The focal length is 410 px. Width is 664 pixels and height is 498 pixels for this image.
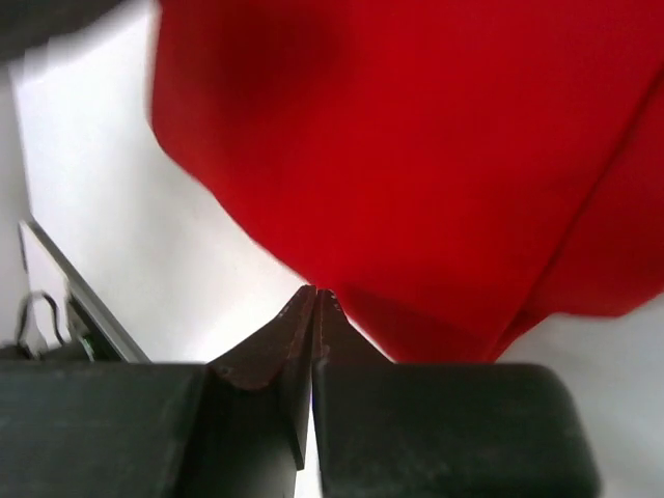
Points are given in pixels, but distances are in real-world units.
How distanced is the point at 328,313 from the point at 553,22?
0.116 metres

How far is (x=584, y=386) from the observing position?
0.497ft

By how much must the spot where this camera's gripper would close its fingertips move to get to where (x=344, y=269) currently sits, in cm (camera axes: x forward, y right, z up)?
(6.0, 1.3, 0.9)

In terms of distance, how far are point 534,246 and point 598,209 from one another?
2.3 centimetres

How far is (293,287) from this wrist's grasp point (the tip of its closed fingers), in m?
0.103

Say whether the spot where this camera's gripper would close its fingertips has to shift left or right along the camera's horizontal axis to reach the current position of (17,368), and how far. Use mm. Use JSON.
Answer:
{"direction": "left", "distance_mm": 21}

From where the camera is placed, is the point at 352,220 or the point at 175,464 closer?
the point at 175,464

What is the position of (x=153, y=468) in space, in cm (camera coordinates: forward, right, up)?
(3.1, -1.4, -1.7)

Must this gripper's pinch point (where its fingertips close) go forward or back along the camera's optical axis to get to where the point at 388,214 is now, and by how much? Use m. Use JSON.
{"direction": "forward", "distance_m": 0.035}

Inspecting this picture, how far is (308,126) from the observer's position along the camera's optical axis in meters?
0.206

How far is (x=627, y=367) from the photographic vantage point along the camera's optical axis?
14.1cm

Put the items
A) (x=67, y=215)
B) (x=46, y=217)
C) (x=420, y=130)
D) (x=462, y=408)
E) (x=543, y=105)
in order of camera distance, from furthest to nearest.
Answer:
(x=46, y=217), (x=67, y=215), (x=420, y=130), (x=543, y=105), (x=462, y=408)

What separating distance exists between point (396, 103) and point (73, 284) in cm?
56.4

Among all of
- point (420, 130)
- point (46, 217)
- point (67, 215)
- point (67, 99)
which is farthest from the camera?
point (46, 217)

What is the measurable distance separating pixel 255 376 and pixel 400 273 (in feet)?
0.395

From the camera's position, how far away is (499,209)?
0.493 feet

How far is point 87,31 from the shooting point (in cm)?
12.8

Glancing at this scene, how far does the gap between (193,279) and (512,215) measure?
0.851 ft

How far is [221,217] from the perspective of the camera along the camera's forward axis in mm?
286

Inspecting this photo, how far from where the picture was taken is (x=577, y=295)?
14.0 centimetres

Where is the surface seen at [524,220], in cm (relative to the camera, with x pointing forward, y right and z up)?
(14.6, 6.9, 1.3)

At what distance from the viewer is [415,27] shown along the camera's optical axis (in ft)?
0.516

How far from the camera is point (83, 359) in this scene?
510 millimetres

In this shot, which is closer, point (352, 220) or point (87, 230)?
point (352, 220)

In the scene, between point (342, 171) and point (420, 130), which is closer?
point (420, 130)

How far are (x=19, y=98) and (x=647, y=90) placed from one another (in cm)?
70.4

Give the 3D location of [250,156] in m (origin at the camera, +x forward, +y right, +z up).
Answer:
(0.239, -0.048, 0.058)
